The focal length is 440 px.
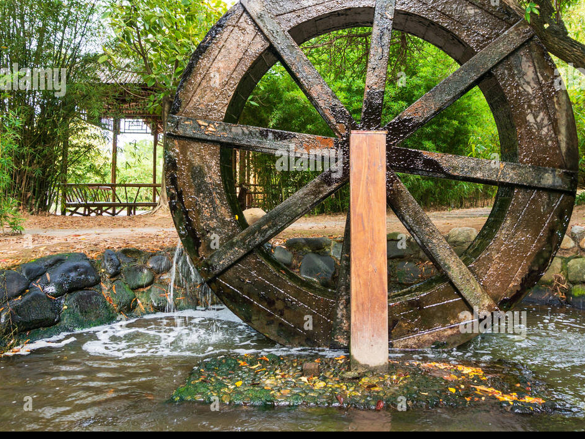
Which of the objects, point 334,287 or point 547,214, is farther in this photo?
point 334,287

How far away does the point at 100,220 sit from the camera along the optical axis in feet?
25.5

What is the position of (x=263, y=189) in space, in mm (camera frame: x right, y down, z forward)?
(-524, -559, 8210)

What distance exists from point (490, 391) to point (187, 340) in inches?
89.4

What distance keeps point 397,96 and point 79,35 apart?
5723 mm

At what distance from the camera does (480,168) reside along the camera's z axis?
3027mm

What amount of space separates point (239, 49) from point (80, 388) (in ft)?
8.13

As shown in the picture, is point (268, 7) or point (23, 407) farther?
point (268, 7)

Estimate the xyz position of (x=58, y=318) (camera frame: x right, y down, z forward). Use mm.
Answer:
(-1905, 796, 3755)

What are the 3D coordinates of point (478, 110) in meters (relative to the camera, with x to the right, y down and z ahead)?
(3.22, -1.88, 7.43)

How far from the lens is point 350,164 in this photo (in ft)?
8.39

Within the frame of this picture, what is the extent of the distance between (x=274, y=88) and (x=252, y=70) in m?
4.74

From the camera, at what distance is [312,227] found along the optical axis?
636 centimetres

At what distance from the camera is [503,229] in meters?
3.23

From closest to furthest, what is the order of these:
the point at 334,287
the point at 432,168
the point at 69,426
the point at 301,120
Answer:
the point at 69,426
the point at 432,168
the point at 334,287
the point at 301,120

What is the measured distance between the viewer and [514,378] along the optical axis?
2720mm

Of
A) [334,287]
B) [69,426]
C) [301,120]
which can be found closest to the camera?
[69,426]

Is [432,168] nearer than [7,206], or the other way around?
[432,168]

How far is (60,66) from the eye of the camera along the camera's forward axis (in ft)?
25.5

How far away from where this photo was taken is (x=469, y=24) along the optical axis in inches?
127

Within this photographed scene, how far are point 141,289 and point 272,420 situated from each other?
2441 mm

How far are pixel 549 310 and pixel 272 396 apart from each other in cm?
313

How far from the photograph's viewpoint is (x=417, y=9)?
3.22m
